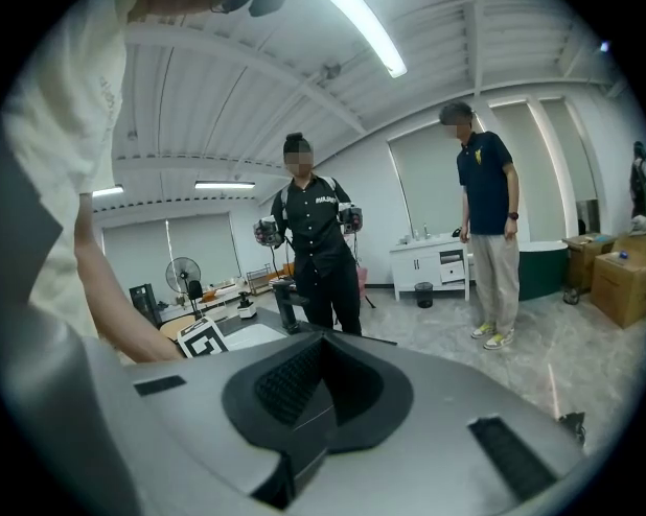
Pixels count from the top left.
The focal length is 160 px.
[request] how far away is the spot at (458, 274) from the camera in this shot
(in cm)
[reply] 162.1 cm.
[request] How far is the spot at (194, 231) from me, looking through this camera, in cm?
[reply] 356.2 cm.
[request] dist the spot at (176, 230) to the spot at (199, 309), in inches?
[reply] 85.2 in.
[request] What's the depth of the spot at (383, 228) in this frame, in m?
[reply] 2.752 m.
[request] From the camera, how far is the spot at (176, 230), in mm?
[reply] 3174 mm.
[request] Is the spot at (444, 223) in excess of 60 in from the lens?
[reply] Yep.
